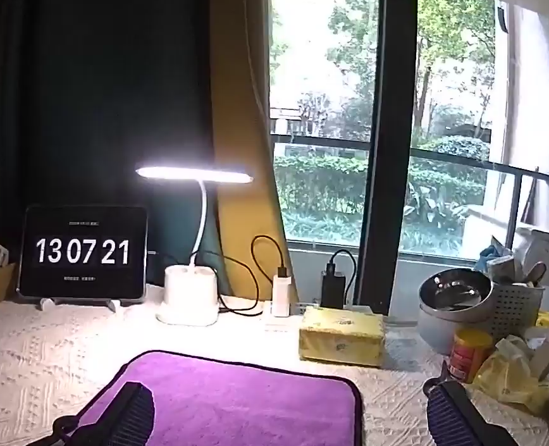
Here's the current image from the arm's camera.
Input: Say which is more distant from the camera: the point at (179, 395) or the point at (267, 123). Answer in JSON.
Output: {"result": "point at (267, 123)"}
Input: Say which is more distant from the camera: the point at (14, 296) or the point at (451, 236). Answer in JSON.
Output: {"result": "point at (451, 236)"}
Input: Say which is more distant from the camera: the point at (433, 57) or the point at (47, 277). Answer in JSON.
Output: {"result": "point at (433, 57)"}
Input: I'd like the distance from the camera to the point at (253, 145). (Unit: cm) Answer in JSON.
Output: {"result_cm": 61.3}
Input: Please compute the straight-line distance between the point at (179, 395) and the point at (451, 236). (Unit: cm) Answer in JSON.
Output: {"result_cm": 252.1}
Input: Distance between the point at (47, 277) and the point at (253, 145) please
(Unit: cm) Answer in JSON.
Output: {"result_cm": 44.0}
